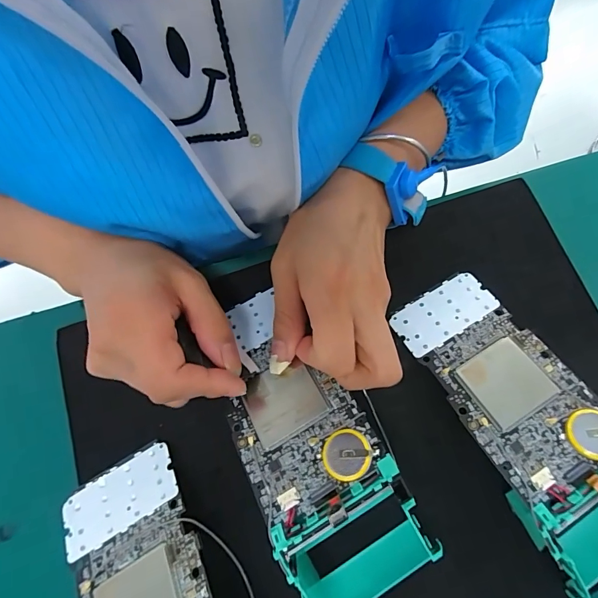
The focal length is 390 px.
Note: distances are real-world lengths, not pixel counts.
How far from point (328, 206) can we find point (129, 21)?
12.0 centimetres

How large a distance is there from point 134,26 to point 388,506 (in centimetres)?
27.0

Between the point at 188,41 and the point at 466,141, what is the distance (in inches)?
7.95

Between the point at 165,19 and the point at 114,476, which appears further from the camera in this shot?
the point at 114,476

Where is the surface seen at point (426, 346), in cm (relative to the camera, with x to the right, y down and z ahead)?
(8.0, 2.9, 23.3)

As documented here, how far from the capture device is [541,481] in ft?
0.603

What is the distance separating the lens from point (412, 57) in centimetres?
19.3

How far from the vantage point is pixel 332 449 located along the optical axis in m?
0.201

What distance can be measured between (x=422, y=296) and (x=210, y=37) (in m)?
0.185

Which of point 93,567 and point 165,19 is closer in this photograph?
point 165,19

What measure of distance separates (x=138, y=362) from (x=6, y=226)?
0.503ft

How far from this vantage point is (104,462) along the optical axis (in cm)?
24.5

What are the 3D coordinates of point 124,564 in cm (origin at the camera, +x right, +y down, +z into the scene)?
(-8.8, 13.5, 21.4)

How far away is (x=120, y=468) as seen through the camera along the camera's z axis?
240 mm

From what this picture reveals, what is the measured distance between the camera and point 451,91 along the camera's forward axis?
0.251m

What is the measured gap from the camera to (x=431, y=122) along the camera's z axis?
0.262 m

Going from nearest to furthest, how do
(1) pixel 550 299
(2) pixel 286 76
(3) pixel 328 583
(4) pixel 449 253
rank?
(2) pixel 286 76 < (3) pixel 328 583 < (1) pixel 550 299 < (4) pixel 449 253

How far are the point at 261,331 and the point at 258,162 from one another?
103 mm

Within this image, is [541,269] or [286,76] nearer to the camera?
[286,76]

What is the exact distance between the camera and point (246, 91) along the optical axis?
17.8 cm

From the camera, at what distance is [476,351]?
8.81 inches

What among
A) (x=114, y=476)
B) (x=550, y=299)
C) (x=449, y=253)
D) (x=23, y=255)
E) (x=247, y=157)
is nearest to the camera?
(x=247, y=157)

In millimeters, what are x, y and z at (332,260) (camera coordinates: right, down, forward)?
(19, -21, 201)
